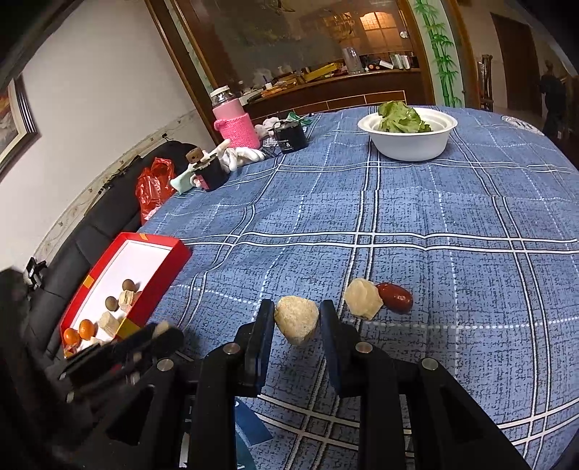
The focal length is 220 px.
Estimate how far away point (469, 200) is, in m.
0.180
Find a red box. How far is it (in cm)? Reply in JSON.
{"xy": [163, 275], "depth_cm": 24.0}
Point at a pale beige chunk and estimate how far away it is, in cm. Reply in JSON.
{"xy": [297, 320], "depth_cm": 11.6}
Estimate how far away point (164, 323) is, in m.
0.155
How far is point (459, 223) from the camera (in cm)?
16.9
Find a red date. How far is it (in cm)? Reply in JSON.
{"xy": [395, 297], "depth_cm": 13.4}
